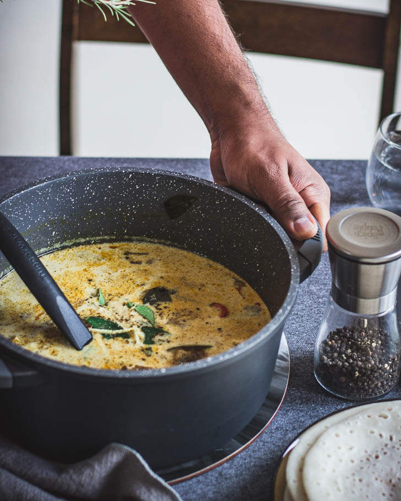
<question>Estimate how far from the lens the spot at 188,383 is.
a. 138.4 cm b. 65.8 cm</question>
<answer>b</answer>
<question>Which is nearer in depth, the spot at 158,398 or the spot at 185,324?
a. the spot at 158,398 b. the spot at 185,324</question>
<answer>a</answer>
<question>Find the distance between the green herb leaf at 102,323 and the camera.
a. 173.5 cm b. 80.4 cm</question>
<answer>b</answer>
<question>What's the camera's distance to the spot at 379,268?
a. 127.9 cm b. 70.7 cm</question>
<answer>b</answer>
<question>I need the actual distance from the spot at 158,398 to the green herb leaf at 102,323, not the on-screen one.
a. 16.0 cm b. 33.7 cm</question>
<answer>a</answer>
<question>Work out how far the spot at 185,324 is from the spot at 379,268.
a. 18.8 cm b. 40.4 cm</question>
<answer>a</answer>
